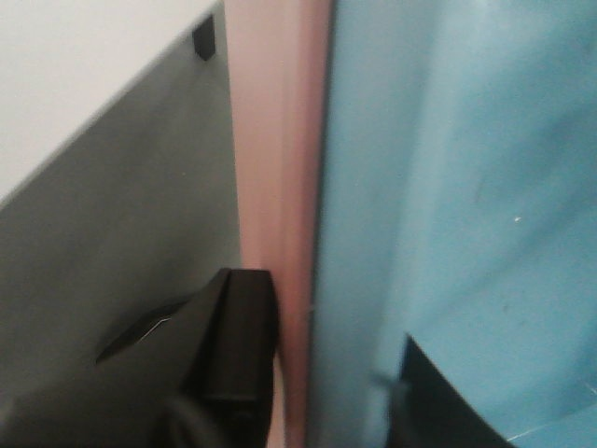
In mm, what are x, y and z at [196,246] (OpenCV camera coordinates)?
(-213, 100, 1082)

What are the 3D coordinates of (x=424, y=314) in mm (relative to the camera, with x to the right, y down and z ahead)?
(56, 45, 191)

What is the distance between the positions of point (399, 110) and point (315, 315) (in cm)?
4.4

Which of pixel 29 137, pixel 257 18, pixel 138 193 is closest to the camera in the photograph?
pixel 257 18

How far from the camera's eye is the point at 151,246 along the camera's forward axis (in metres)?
1.028

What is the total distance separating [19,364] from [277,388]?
1026mm

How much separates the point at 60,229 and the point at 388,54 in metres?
1.066

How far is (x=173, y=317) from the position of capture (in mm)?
85

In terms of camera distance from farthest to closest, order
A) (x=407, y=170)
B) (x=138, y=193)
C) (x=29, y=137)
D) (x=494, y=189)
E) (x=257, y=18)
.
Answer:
(x=138, y=193), (x=29, y=137), (x=494, y=189), (x=257, y=18), (x=407, y=170)

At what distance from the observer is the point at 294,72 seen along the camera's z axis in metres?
0.075

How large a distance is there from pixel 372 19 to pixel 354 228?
32mm

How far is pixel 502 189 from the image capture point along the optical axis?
179 mm

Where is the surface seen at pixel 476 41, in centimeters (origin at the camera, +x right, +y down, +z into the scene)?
(6.5, -5.6, 16.2)

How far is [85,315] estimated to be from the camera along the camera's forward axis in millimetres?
994

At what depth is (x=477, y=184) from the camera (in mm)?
178

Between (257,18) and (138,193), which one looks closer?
(257,18)

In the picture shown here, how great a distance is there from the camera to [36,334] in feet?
3.143

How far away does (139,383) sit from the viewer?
0.063 meters

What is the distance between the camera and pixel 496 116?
0.561 ft

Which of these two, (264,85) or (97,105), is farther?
(97,105)

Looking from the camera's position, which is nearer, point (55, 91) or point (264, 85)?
point (264, 85)

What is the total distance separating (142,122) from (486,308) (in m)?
0.988
